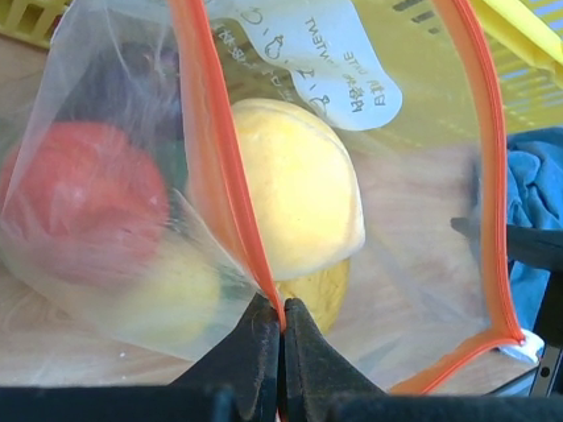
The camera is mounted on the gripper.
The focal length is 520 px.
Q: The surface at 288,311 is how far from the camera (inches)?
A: The camera is 5.0 inches from the surface at 288,311.
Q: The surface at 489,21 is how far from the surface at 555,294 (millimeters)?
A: Looks like 146 millimeters.
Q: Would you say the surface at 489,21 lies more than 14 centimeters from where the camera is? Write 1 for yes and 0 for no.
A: 1
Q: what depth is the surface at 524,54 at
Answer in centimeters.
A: Estimated at 27.9 centimeters.
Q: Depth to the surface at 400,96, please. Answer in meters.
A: Roughly 0.202 meters.
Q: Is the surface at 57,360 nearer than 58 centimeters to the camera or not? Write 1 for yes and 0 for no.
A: 1
